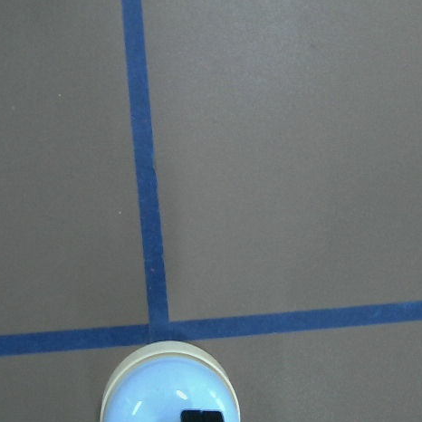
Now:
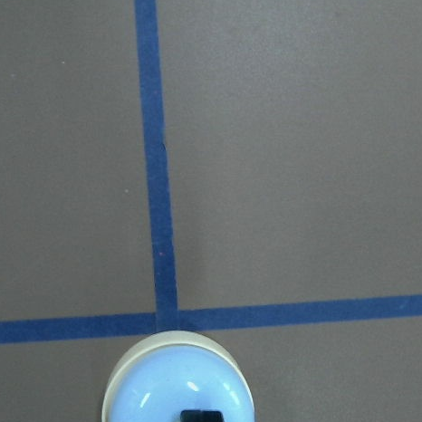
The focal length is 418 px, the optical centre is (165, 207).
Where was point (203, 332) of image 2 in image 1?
[192, 342]
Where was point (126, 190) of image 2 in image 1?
[119, 212]
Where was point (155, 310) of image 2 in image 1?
[148, 321]
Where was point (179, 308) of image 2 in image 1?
[170, 319]
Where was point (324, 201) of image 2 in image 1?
[303, 219]
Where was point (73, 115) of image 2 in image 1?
[69, 143]
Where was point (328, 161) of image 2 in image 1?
[306, 182]
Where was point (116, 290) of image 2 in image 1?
[111, 304]
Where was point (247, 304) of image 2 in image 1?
[233, 315]
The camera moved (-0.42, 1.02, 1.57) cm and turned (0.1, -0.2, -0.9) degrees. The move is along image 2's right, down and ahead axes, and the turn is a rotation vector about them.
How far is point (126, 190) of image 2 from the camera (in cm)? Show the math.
In image 1: (119, 212)
Lens distortion: small
Without the rotation = (119, 212) rotated by (-0.1, 0.2, 0.9) degrees = (120, 212)
Parallax in y = 212 − 190 = 22 px
Pixels from centre = 212 − 207 = 5 px
Depth = (focal length × move down − pixels from centre × move ahead) ÷ parallax = (418 × 1.02 − 5 × 1.57) ÷ 22 = (426.36 − 7.85) ÷ 22 = 418.51 ÷ 22 = 19.0 cm
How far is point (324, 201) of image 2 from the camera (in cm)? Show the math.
In image 1: (303, 219)
Lens distortion: small
Without the rotation = (303, 219) rotated by (-0.1, 0.2, 0.9) degrees = (304, 222)
Parallax in y = 222 − 201 = 21 px
Pixels from centre = 222 − 207 = 15 px
Depth = (focal length × move down − pixels from centre × move ahead) ÷ parallax = (418 × 1.02 − 15 × 1.57) ÷ 21 = (426.36 − 23.55) ÷ 21 = 402.81 ÷ 21 = 19.2 cm
